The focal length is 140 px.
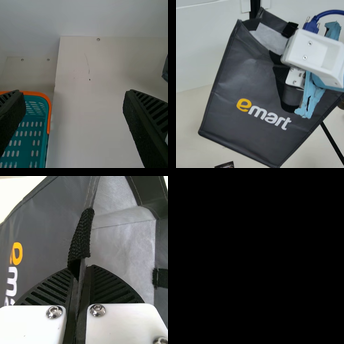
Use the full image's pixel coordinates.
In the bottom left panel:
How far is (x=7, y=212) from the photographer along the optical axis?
0.56m

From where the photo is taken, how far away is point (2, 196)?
1.908 feet

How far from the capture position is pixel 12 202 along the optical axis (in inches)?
23.21

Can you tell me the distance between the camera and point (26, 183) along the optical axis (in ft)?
2.17

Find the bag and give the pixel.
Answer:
[44, 228]

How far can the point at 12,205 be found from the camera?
0.58 m

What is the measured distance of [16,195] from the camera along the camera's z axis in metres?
0.61

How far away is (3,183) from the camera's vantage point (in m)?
0.61
